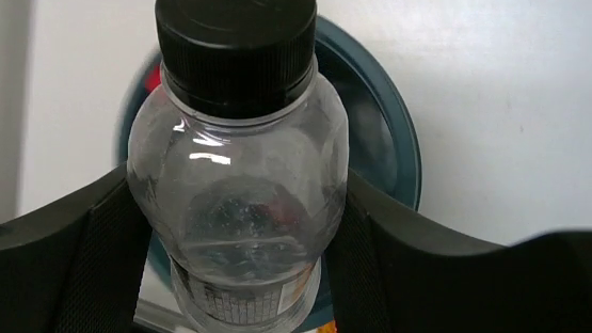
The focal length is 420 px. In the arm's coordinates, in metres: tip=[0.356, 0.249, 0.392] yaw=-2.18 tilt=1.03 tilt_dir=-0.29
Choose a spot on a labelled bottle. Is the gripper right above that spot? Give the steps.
Labelled bottle: at (238, 146)
Where the gripper would land: (401, 146)
Error right in the picture ≈ 0.028 m (measured parallel to the ground, though from here the point appears left of the landing spot)
Error up in the picture ≈ 0.005 m
Picture right, in the arm's axes = (cos(yaw), sin(yaw)) = (cos(-2.18), sin(-2.18)) = (-0.572, -0.820)
Picture up, in the arm's axes = (-sin(yaw), cos(yaw)) = (0.820, -0.572)
Move = error right · picture right + error up · picture up = 0.028 · (-0.572, -0.820) + 0.005 · (0.820, -0.572) = (-0.012, -0.026) m
Target = tip + move = (0.356, 0.249) + (-0.012, -0.026) = (0.344, 0.223) m
Length of the move = √((-0.012)² + (-0.026)²) = 0.029 m
Lined up (within 0.02 m)? 0.029 ≥ 0.02, so no
